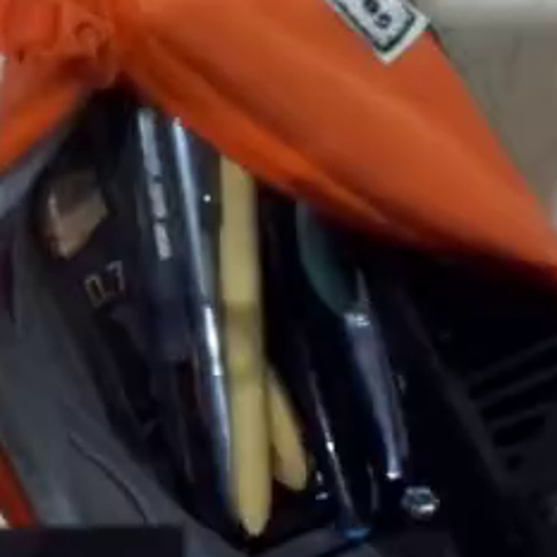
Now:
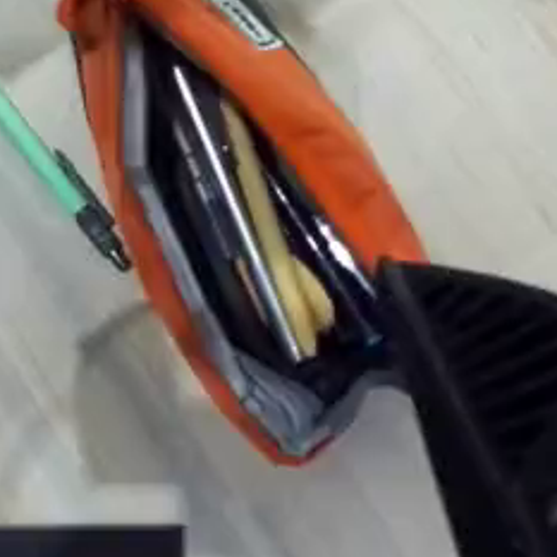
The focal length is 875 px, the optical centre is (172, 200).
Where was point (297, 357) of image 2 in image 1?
[242, 523]
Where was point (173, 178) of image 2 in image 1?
[122, 203]
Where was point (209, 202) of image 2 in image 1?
[168, 265]
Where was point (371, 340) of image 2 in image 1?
[353, 529]
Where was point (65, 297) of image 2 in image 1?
out of view
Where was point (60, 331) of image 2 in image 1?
out of view
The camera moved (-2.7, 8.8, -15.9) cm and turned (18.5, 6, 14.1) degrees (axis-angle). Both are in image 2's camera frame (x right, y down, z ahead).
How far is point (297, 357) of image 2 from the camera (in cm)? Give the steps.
In image 1: (242, 523)
Lens distortion: small
With the camera's turn undone = (242, 523) rotated by (-18.5, -6, -14.1) degrees = (285, 872)
Shift in y = 872 - 357 = 515 px
Pixels from centre = 872 - 200 = 672 px
Depth = (focal length · move down - pixels from centre · move ahead) / shift = (875 · 8.8 - 672 · (-15.9)) / 515 = (7700 - (-10684.8)) / 515 = 18384.8 / 515 = 35.7 cm
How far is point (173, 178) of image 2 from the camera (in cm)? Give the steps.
In image 1: (122, 203)
Lens distortion: small
With the camera's turn undone = (122, 203) rotated by (-18.5, -6, -14.1) degrees = (63, 520)
Shift in y = 520 - 178 = 342 px
Pixels from centre = 520 - 200 = 320 px
Depth = (focal length · move down - pixels from centre · move ahead) / shift = (875 · 8.8 - 320 · (-15.9)) / 342 = (7700 - (-5088)) / 342 = 12788 / 342 = 37.4 cm
